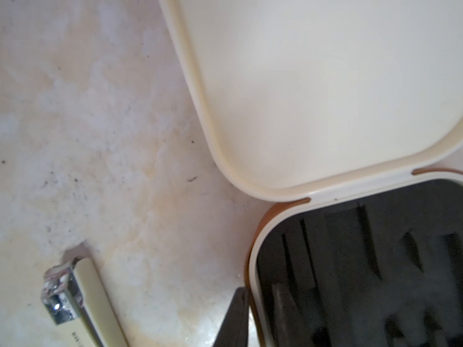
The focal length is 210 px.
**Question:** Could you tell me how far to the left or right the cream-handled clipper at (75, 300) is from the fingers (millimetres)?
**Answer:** left 92 millimetres

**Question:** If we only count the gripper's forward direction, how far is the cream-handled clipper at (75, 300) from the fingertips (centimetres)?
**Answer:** 0.6 centimetres

